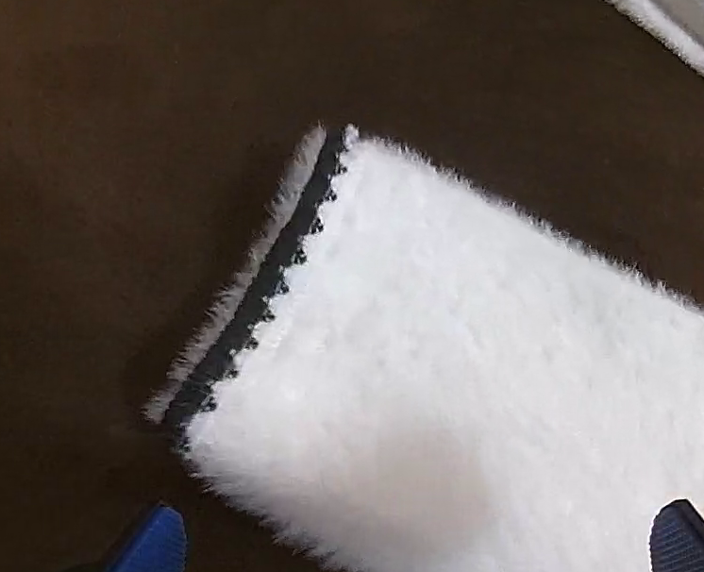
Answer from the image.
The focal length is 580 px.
camera range to the point at (336, 112) = 22.8 centimeters
the point at (401, 49)/the point at (441, 525) closer to camera = The point at (441, 525)
depth order the point at (532, 558) vs the point at (471, 66) - farther = The point at (471, 66)
farther target (the point at (629, 31), the point at (224, 500)) = The point at (629, 31)
straight-line distance the point at (401, 49) to the point at (471, 66) = 3.5 centimeters
real distance the point at (532, 558) to the point at (629, 31) = 35.1 centimeters
